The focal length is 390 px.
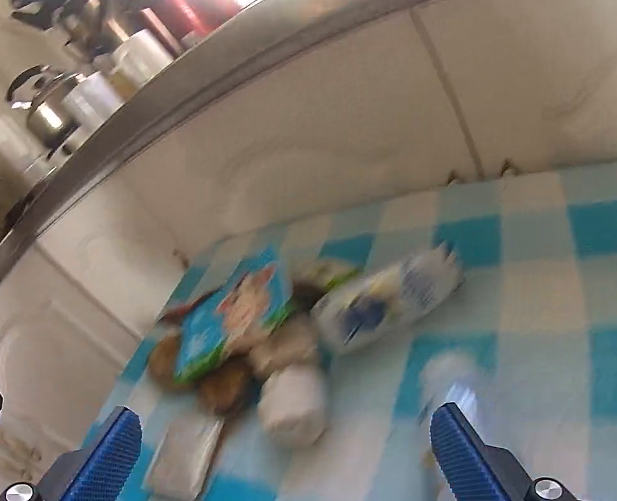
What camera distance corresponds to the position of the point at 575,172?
26.6 cm

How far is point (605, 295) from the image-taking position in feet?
0.596

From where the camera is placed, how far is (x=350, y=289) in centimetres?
23.8

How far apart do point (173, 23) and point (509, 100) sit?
66.6 cm

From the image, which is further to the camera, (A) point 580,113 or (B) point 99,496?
(A) point 580,113

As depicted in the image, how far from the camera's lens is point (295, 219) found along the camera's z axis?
1.431ft

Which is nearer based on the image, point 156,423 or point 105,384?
point 156,423

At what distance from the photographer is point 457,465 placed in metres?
0.087

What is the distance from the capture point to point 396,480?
0.170 m

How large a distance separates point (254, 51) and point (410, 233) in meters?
0.195

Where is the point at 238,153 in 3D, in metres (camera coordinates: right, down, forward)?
(-0.071, -0.101, 0.394)

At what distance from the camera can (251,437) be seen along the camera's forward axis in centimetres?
23.8

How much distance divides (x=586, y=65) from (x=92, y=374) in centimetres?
98.4

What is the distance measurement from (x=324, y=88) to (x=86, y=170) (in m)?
0.329

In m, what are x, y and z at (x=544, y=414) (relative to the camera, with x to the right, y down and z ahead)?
(0.119, 0.076, 0.156)

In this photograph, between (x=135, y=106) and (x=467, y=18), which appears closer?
(x=467, y=18)

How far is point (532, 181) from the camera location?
0.938ft

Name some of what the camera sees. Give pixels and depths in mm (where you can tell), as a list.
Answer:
- crumpled white bag [388, 302]: 219 mm
- small bottle [450, 384]
